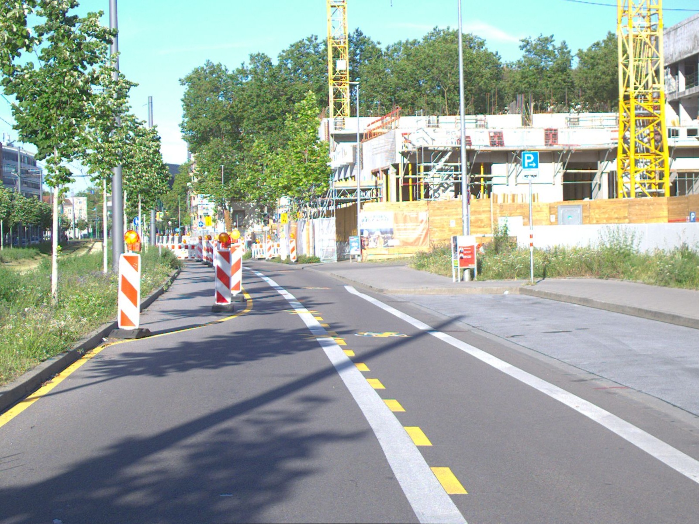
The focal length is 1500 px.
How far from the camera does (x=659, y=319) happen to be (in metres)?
24.6

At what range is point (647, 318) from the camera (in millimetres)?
24825

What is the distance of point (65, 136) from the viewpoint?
90.1ft

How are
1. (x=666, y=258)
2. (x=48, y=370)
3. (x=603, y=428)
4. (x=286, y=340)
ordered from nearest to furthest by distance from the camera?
(x=603, y=428) → (x=48, y=370) → (x=286, y=340) → (x=666, y=258)

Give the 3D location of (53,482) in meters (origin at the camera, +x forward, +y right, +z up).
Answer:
(9.10, -1.80, -1.34)

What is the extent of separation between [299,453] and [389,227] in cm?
6163

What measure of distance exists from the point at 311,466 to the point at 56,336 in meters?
7.69

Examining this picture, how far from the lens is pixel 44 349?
16.5 metres

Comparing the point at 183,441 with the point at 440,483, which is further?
the point at 183,441

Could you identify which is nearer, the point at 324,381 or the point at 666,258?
the point at 324,381

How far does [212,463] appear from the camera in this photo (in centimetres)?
995

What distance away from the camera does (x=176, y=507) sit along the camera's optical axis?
8.30 meters

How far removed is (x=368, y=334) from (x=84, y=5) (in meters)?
8.86

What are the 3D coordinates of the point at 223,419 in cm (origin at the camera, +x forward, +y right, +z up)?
(1205, -101, -127)

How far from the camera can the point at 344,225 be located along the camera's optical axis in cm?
7680

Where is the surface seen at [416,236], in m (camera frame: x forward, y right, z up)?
(71.95, 3.21, 1.22)

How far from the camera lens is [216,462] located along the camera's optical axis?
9906 millimetres

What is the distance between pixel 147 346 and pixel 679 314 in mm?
8759

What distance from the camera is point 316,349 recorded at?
19385mm

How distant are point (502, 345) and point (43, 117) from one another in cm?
1105

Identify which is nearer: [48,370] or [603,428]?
[603,428]

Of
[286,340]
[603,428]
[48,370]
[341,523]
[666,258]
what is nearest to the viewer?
[341,523]

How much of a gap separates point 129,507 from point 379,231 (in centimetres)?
6371
